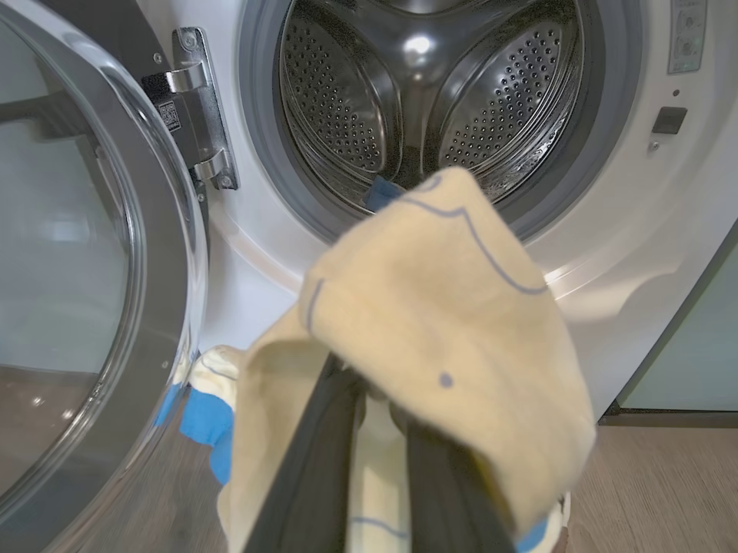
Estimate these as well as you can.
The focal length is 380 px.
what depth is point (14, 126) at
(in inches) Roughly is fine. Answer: 8 in
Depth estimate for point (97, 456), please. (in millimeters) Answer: 231 mm
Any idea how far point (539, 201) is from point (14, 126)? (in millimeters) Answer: 391 mm
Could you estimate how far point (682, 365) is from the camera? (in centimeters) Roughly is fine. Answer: 46 cm
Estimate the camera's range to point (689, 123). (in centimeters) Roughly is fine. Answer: 29 cm
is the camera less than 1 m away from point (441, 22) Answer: yes
